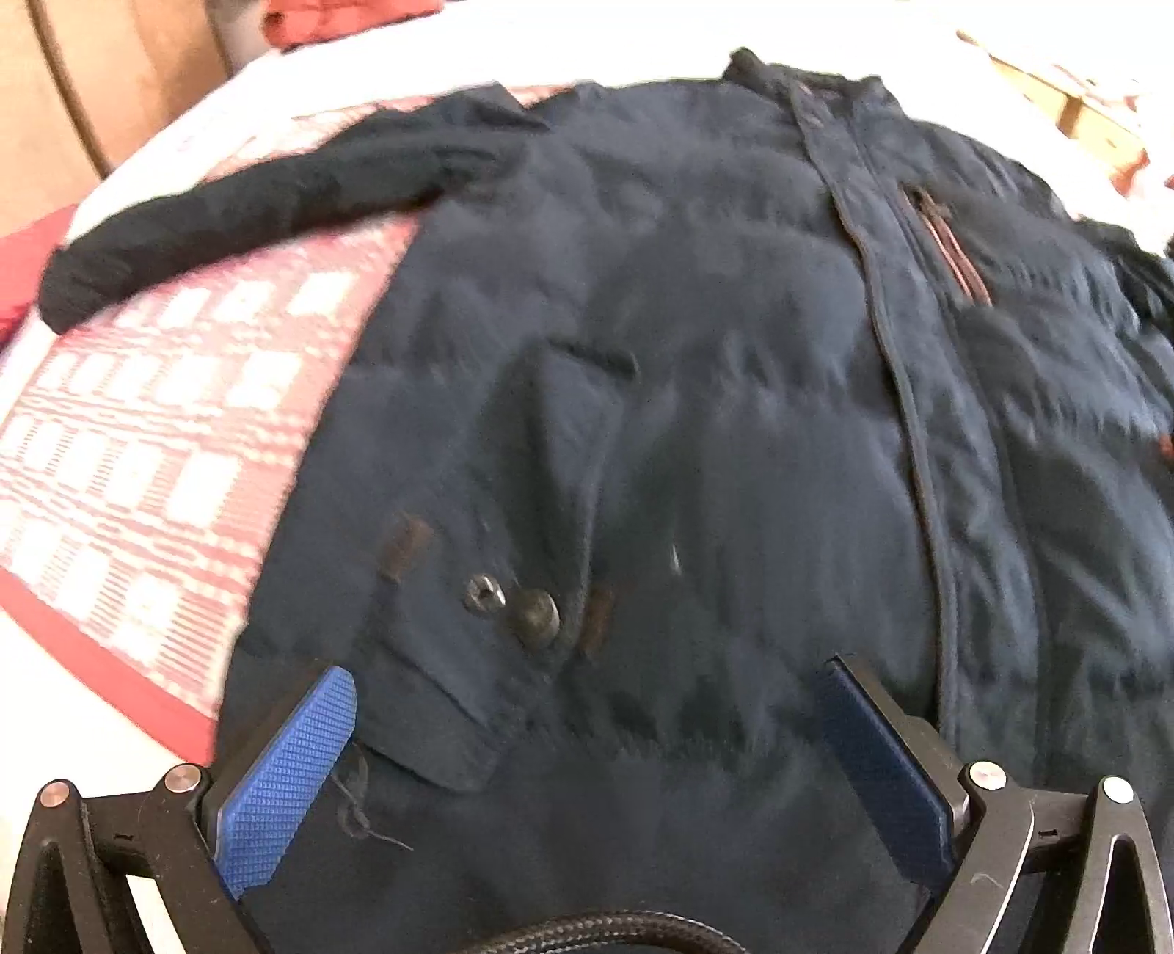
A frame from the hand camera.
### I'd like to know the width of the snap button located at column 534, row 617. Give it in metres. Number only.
0.016

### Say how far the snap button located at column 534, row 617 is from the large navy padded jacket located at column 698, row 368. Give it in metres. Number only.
0.119

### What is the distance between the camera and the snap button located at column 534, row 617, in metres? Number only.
0.156

